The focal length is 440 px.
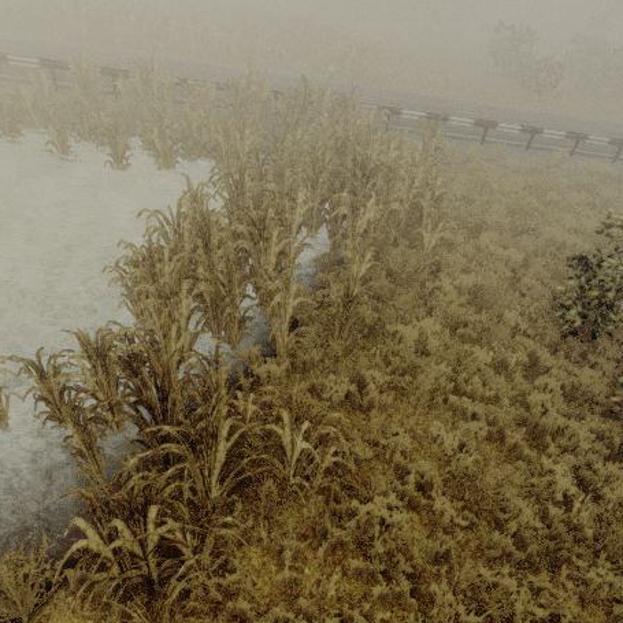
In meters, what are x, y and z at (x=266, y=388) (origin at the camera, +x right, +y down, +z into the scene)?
(-0.52, 0.91, 5.20)

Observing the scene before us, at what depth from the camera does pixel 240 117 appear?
1475cm

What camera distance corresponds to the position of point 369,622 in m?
4.32

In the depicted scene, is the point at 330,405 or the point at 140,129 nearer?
the point at 330,405

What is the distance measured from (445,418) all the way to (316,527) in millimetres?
2700

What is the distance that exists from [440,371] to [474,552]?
233 centimetres

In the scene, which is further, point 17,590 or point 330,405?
point 330,405

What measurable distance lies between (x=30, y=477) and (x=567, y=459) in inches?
261

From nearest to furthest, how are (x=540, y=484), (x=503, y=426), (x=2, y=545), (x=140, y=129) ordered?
1. (x=2, y=545)
2. (x=540, y=484)
3. (x=503, y=426)
4. (x=140, y=129)

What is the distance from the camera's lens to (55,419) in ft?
18.4

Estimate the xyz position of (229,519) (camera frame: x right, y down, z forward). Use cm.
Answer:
(-66, 169, 354)

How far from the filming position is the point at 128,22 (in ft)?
78.2

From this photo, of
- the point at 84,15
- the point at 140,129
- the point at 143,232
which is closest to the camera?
the point at 143,232

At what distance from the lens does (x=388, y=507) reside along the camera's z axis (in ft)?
16.5

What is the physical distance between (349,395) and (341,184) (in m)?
4.65

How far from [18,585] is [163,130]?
1113cm

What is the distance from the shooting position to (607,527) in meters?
5.14

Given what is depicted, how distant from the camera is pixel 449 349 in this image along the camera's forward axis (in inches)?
275

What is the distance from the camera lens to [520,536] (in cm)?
513

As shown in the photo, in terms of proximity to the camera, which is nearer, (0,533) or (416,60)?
(0,533)

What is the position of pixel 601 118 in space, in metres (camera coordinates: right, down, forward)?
(17.54, -11.61, 26.17)

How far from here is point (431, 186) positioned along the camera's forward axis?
10256mm
